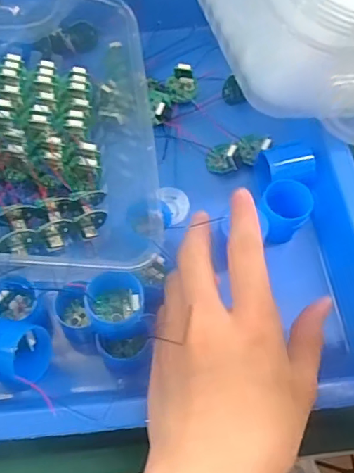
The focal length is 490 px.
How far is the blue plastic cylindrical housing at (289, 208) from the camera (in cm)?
31.1
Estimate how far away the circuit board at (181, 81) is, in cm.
36.1
